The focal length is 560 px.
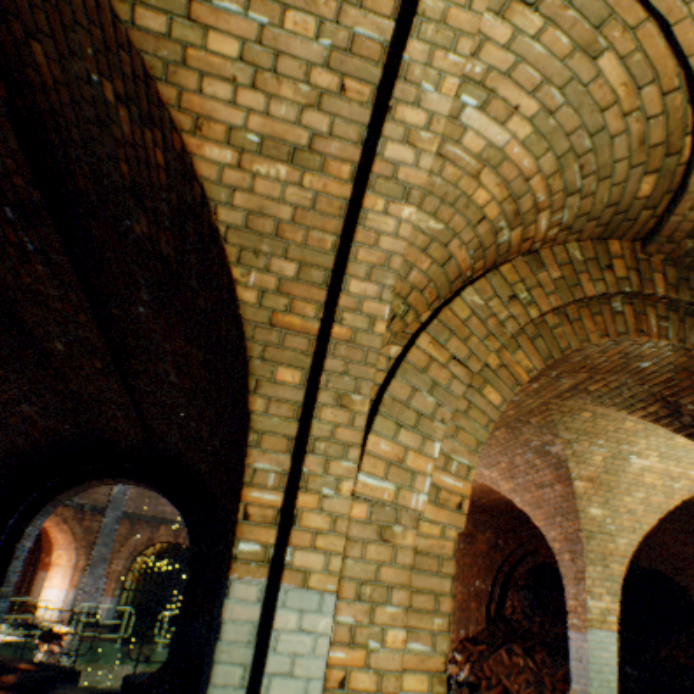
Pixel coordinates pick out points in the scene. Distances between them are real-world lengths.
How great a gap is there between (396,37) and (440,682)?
10.1ft

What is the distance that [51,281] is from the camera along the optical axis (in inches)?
222

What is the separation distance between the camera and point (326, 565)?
104 inches

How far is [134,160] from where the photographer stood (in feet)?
11.8

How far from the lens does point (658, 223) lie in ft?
11.9

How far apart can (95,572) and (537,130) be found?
26.0 m

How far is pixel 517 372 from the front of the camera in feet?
11.2

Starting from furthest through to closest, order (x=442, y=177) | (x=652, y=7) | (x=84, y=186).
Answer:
(x=84, y=186) > (x=442, y=177) > (x=652, y=7)

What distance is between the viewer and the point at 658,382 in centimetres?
433

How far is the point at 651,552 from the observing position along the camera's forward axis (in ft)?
39.6

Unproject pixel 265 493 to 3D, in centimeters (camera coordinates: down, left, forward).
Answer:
(76, 41, 290)

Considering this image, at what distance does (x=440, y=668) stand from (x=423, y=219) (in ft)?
7.66

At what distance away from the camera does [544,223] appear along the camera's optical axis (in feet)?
11.3

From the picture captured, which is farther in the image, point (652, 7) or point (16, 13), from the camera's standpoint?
point (16, 13)

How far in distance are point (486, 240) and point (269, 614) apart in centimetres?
237

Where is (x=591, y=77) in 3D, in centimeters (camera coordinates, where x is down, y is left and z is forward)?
(-133, -122, 277)

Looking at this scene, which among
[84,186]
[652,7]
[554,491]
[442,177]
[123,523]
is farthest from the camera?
[123,523]

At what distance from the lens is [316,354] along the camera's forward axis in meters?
3.10

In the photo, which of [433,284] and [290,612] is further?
[433,284]

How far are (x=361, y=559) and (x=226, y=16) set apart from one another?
2.56 metres

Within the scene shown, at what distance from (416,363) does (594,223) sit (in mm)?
1637

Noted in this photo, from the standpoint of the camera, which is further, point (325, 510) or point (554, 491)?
point (554, 491)

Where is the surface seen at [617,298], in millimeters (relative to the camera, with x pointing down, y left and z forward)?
(-332, -1911, 3801)
